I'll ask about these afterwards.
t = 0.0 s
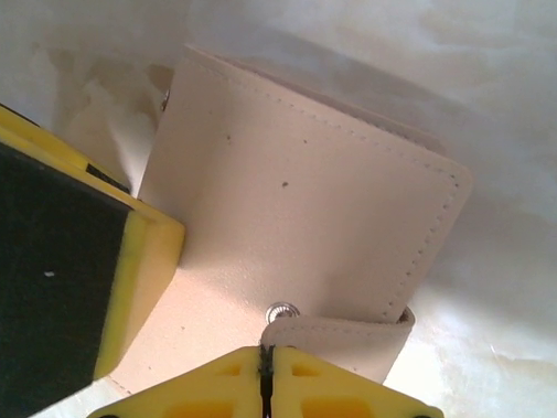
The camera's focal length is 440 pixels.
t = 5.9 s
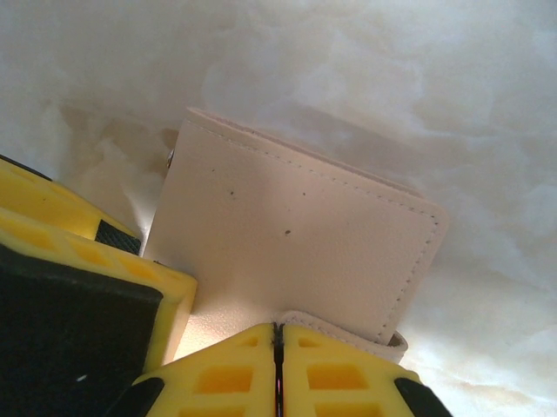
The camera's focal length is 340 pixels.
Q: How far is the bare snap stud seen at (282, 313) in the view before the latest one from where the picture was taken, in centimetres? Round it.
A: 11 centimetres
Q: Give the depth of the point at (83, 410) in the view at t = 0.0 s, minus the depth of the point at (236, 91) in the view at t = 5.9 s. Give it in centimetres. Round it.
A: 6 centimetres
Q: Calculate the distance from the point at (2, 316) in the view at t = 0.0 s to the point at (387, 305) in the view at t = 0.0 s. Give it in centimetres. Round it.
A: 8 centimetres
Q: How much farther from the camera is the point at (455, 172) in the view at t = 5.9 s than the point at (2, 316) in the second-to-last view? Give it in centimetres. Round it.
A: 3 centimetres
